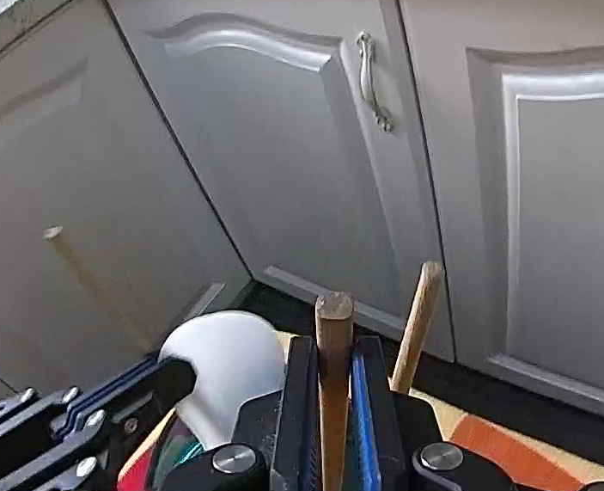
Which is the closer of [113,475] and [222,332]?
[113,475]

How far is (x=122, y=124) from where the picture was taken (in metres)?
0.740

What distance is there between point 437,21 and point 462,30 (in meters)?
0.022

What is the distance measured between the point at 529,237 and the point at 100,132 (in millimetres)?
586

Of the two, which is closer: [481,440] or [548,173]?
[481,440]

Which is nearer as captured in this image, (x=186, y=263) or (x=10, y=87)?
(x=10, y=87)

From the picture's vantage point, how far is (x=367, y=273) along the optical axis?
2.576ft

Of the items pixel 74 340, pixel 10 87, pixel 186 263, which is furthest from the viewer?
pixel 186 263

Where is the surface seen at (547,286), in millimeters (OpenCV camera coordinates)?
(279, 49, 557)

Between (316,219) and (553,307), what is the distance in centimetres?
34.8

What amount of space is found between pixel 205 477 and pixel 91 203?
28.99 inches

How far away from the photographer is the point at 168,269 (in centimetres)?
90.4

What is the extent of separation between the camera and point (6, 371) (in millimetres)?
691

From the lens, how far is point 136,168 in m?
0.786

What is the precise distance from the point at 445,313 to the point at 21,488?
0.660 m

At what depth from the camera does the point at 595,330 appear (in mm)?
557

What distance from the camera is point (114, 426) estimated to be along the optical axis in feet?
0.594

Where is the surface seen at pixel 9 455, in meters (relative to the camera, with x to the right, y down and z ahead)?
(-0.119, 0.086, 0.180)

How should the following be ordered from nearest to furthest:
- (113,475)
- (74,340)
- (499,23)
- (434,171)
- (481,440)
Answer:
(113,475) → (481,440) → (499,23) → (434,171) → (74,340)

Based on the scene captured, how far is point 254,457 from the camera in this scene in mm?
80

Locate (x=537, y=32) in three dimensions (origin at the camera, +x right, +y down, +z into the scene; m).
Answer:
(0.175, -0.157, 0.343)

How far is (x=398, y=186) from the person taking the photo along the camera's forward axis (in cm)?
58.6

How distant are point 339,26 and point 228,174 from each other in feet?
1.314
